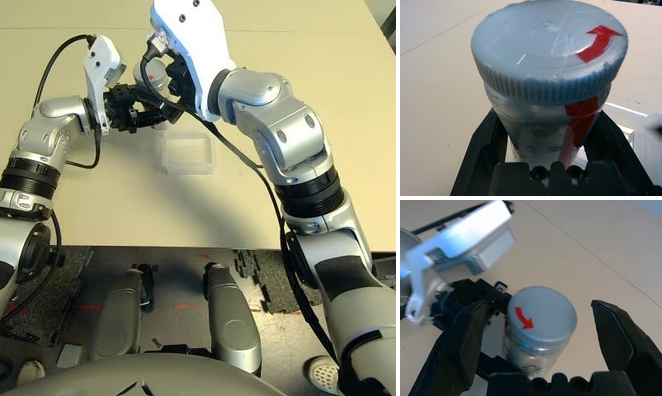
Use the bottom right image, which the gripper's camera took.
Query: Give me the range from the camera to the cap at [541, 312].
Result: Around 135 millimeters.
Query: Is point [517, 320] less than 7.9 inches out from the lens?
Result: Yes.
